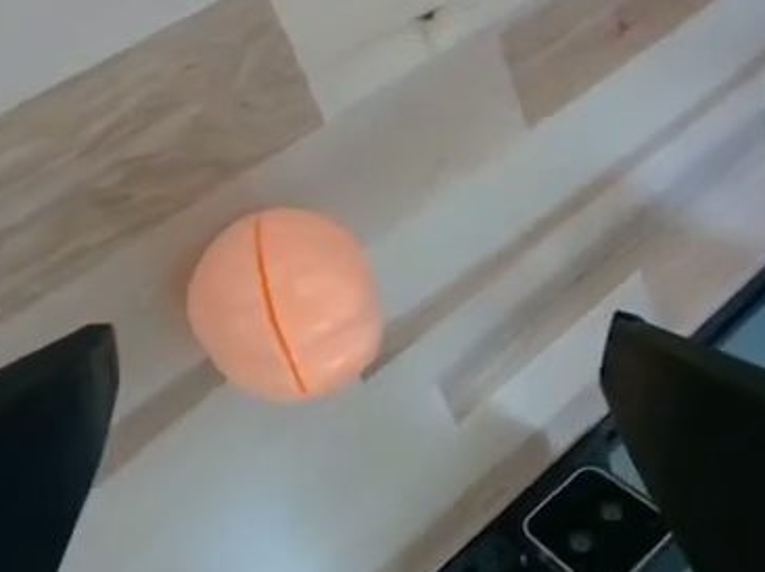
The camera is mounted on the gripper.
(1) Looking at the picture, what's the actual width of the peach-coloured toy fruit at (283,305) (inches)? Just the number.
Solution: 1.9
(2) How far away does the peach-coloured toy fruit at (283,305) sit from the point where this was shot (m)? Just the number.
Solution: 0.165
